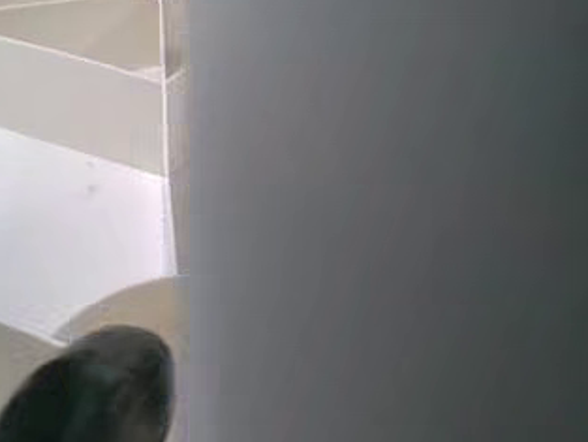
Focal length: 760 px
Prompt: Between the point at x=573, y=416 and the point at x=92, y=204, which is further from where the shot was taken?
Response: The point at x=92, y=204.

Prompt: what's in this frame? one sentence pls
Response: A plain, blurry grey surface fills most of the view, with pale panels or compartments at the upper left and a dark rounded object at the lower left.

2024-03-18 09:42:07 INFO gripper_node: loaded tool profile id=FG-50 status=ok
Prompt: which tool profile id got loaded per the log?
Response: FG-50

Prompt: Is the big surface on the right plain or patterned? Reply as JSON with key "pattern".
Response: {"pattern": "plain"}

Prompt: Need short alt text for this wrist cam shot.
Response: Wrist camera view mostly blocked by grey surface

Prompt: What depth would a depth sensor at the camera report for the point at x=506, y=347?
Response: 2.1 inches.

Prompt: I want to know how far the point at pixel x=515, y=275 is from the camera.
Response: 2.1 inches.

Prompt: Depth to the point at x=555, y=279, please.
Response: 2.0 inches.

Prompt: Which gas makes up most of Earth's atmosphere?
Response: Nitrogen

